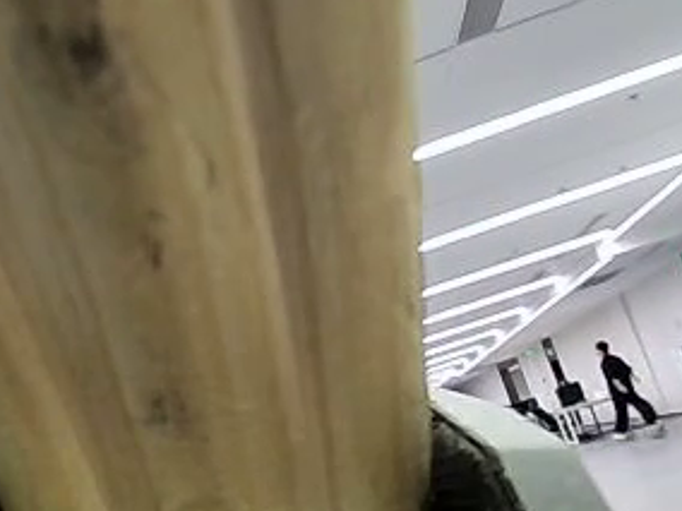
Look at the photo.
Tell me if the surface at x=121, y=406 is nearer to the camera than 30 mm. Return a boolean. false
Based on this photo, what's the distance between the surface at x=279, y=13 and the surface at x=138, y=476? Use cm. ~4.0 cm
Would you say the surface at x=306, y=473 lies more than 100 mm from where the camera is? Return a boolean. false
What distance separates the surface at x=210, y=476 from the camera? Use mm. Roughly 63 mm.
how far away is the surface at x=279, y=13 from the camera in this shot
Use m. 0.053 m.
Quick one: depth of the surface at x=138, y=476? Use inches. It's roughly 2.5 in from the lens.
